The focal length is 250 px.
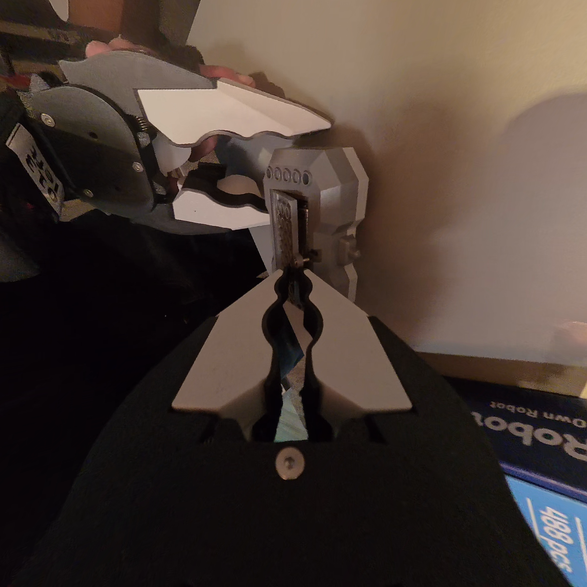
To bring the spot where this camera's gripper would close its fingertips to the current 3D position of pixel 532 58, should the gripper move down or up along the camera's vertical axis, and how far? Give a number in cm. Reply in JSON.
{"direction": "up", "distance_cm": 7.6}

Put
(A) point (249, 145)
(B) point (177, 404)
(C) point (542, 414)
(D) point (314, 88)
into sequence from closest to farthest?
(B) point (177, 404) < (C) point (542, 414) < (D) point (314, 88) < (A) point (249, 145)

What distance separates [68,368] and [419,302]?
30.0cm

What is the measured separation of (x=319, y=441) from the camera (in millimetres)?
206

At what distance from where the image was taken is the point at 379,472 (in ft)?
0.16

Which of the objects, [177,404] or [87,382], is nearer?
[177,404]

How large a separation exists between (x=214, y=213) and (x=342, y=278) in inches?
4.03

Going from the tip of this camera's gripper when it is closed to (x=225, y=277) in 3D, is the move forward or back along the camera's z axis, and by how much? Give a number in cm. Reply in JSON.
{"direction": "forward", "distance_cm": 23.8}

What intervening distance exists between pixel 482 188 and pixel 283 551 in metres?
0.16

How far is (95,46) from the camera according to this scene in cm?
14.5

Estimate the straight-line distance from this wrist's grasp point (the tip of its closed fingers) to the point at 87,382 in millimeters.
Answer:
227

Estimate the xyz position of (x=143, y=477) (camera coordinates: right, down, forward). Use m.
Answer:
(-0.029, 0.035, 0.047)

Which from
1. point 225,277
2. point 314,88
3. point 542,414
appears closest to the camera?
point 542,414

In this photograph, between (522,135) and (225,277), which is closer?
(522,135)

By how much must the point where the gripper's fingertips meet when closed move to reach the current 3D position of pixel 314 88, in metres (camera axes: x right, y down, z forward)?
(0.013, -0.115, 0.004)

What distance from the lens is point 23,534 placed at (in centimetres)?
17.8

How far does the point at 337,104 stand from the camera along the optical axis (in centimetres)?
15.1

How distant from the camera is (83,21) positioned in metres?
0.17

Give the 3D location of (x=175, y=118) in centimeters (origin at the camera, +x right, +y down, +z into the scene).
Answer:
(-6.4, -9.4, 13.3)

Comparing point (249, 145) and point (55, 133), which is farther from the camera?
point (249, 145)

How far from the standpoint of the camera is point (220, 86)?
0.408 ft

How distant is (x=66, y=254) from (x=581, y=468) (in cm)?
40.5

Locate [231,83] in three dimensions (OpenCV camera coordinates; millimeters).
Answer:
(-32, -109, 128)

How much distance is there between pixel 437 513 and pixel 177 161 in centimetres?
20.8

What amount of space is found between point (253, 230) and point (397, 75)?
0.17 meters

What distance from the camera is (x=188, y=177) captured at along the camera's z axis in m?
0.17

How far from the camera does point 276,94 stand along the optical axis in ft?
0.57
